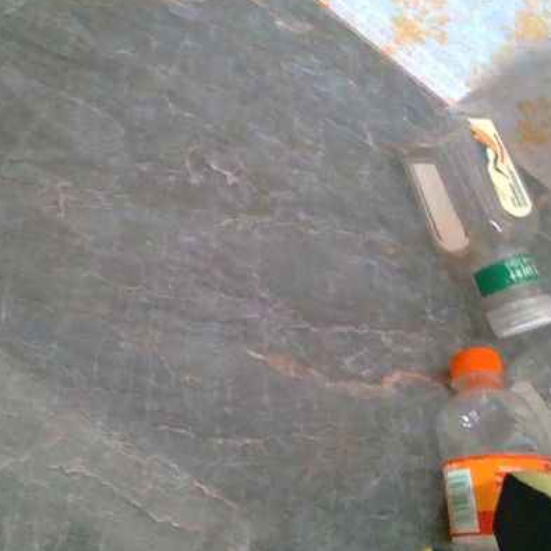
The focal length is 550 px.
<question>which side of the image does the bottle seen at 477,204 need to move toward to line up with the gripper?</question>
<answer>left</answer>
<question>Using the wrist camera's axes, express the position of the white label seen at 511,190 relative to the bottle seen at 477,204 as left/right, up/down and forward/back distances. (in m) A rough figure will do.</question>
<answer>right 0.02, up 0.01, back 0.00</answer>
